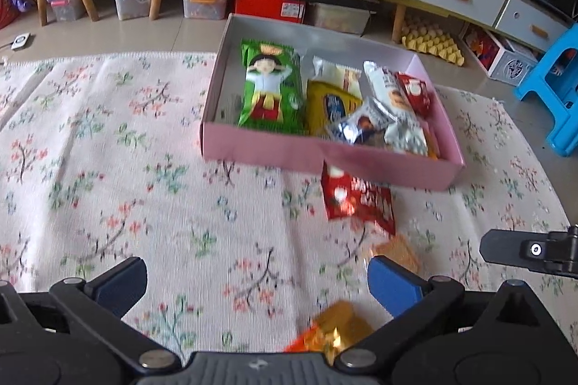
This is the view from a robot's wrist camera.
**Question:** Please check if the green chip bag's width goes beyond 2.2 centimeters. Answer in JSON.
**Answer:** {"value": true}

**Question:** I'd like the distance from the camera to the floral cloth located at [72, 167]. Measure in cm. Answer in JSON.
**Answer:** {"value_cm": 27.8}

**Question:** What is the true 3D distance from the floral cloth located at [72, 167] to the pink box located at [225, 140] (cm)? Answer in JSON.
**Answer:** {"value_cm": 14.3}

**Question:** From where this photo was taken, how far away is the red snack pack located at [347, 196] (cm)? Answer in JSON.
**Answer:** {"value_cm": 26.9}

